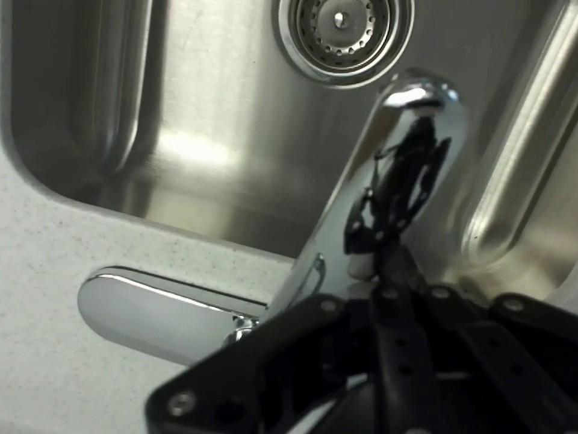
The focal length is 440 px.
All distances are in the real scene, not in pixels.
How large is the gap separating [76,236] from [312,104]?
0.232m

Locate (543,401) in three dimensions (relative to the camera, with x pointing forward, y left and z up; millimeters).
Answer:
(76, -45, -32)

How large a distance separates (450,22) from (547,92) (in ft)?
0.332

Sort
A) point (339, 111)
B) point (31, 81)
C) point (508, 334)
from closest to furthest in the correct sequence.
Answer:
point (508, 334) → point (31, 81) → point (339, 111)

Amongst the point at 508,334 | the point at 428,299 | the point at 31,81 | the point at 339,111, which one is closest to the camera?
the point at 508,334

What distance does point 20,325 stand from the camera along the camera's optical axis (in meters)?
0.336

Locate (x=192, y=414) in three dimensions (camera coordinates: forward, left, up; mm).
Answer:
(84, 18, -37)

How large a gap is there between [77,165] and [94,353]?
0.147 m

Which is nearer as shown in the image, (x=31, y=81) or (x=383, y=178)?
(x=383, y=178)

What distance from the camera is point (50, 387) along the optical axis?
35.6 centimetres

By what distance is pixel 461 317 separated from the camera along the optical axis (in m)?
0.114

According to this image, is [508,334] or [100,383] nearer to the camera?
[508,334]

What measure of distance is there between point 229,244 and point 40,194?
0.126 m

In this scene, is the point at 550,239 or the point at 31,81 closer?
the point at 31,81

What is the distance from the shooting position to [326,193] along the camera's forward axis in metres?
0.436

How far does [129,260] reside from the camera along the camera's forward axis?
30.6cm

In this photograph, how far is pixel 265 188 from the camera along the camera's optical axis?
433 millimetres

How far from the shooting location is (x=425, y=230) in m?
0.433

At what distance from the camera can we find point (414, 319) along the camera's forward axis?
11.6 cm

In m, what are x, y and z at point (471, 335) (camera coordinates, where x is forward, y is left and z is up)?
(0.098, -0.041, -0.027)

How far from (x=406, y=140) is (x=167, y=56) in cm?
33.3

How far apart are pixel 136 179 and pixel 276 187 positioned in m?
0.131

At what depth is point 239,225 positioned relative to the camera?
1.225 ft
